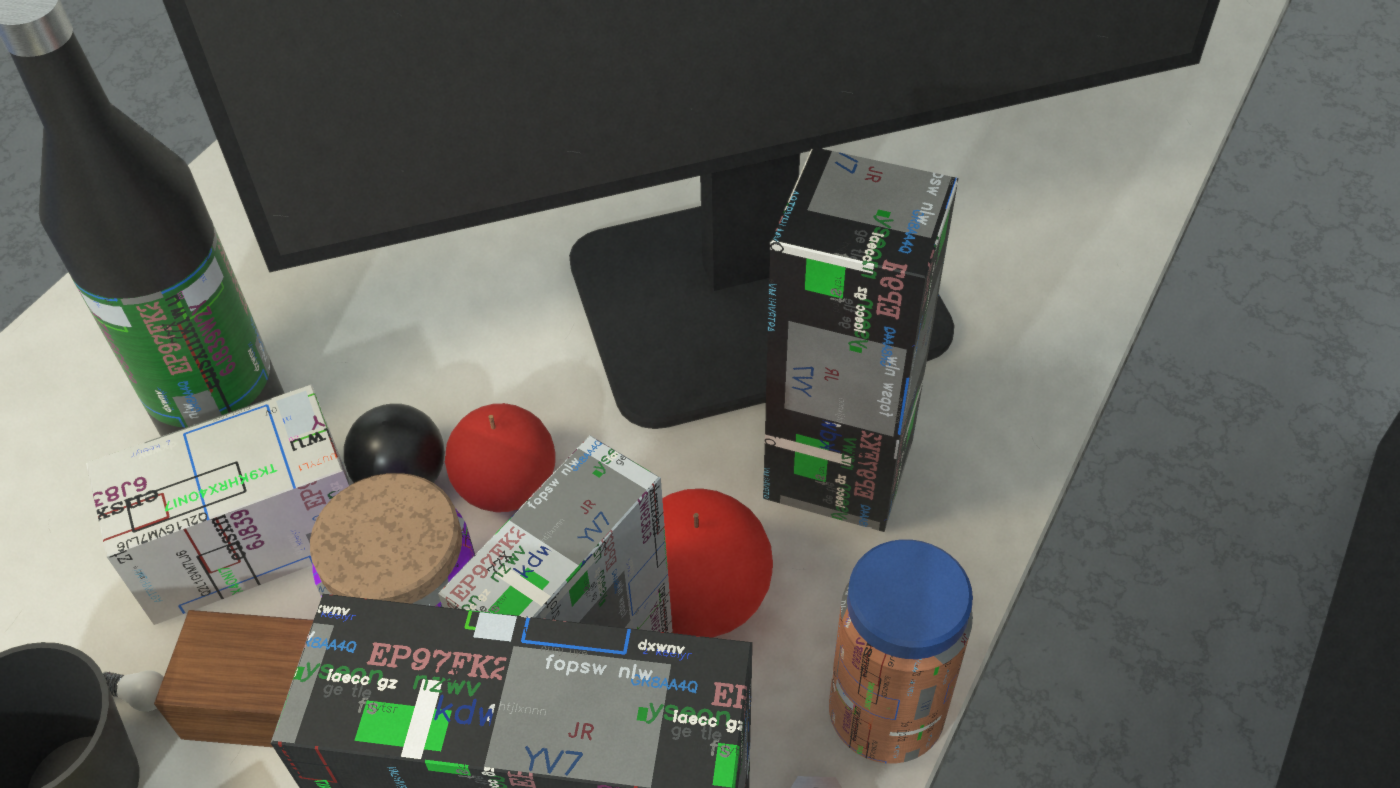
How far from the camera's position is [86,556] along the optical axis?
0.776 meters

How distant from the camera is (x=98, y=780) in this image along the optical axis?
0.640 metres

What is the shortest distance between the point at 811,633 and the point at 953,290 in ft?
0.885

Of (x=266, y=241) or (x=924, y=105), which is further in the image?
(x=924, y=105)

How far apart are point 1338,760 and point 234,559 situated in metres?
0.898

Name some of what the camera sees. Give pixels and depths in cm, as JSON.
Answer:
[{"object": "bulb", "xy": [136, 688], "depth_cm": 70.2}, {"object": "box", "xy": [217, 503], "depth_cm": 70.8}]

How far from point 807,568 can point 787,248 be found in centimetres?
21.6

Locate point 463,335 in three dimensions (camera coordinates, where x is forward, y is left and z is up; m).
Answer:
(0.872, 0.151, 0.037)

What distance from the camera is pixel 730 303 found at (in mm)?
871

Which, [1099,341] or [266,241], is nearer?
[266,241]

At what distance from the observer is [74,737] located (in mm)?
702

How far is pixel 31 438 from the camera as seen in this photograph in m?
0.828

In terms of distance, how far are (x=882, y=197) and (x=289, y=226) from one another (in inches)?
12.38

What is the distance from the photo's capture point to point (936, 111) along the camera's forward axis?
2.625 feet

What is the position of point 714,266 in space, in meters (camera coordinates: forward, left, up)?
(0.860, -0.009, 0.081)

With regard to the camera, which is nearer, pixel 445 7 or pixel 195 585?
pixel 445 7

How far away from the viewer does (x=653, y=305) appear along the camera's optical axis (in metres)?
0.872

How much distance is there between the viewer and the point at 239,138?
26.41 inches
